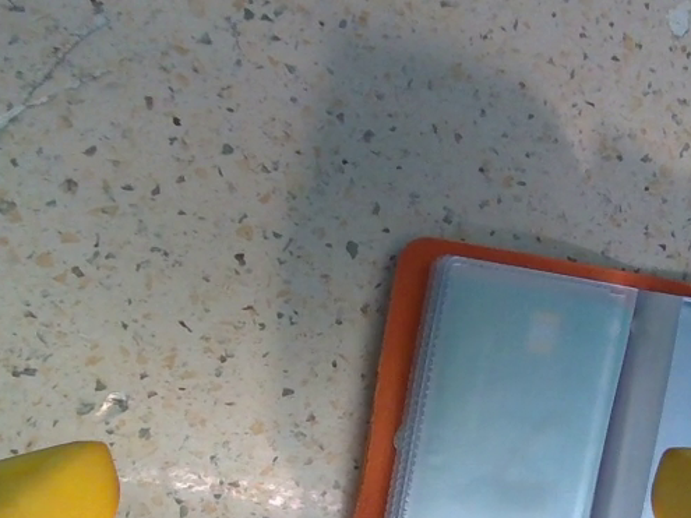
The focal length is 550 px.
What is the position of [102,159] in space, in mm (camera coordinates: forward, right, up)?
(128, -56, 23)

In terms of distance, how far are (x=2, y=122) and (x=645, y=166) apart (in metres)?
0.166

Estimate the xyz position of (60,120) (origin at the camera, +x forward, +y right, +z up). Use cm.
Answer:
(12.6, -6.4, 3.1)

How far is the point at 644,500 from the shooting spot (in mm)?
146

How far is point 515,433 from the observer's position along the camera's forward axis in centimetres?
13.7

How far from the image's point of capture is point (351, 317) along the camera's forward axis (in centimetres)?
14.1

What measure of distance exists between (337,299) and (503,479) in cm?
6.4

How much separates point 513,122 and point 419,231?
0.129 ft

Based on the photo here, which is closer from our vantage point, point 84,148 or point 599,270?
point 84,148

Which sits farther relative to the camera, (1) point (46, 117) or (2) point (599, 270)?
(2) point (599, 270)

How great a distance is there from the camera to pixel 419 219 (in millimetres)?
143

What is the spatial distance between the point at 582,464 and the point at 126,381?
0.119 meters

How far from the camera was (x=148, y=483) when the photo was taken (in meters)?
0.134

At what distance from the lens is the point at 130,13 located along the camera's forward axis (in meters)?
0.127

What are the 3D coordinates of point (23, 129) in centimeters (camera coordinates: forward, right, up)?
(12.5, -7.1, 2.9)

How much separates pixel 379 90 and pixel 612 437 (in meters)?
0.115

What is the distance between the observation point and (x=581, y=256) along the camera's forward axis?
152 mm

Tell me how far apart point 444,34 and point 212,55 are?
5.9cm

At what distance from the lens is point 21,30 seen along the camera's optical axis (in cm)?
12.4

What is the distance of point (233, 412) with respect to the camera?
136 millimetres
